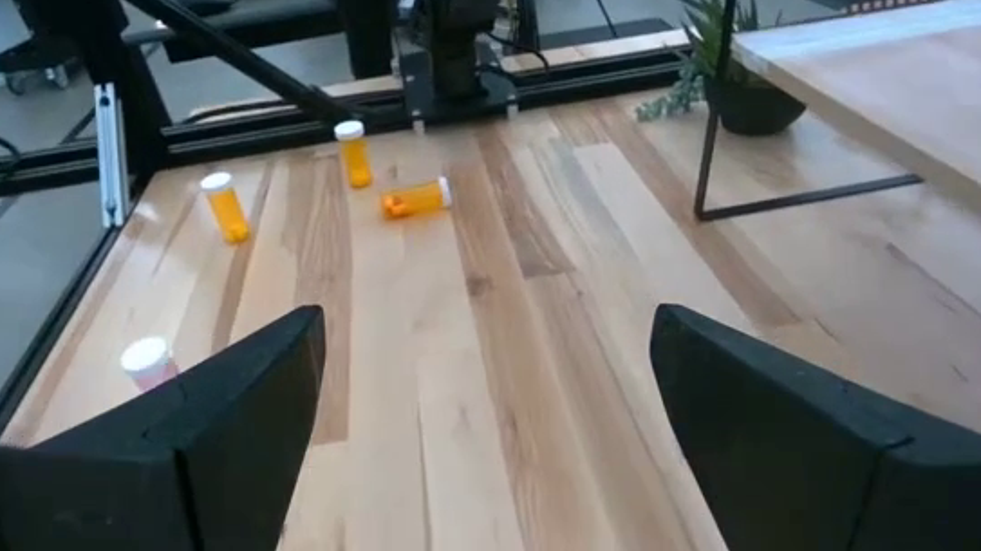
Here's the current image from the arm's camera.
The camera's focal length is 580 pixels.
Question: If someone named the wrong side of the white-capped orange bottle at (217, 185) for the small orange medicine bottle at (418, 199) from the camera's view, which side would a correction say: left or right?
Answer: right

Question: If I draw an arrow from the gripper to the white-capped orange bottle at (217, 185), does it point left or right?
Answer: left

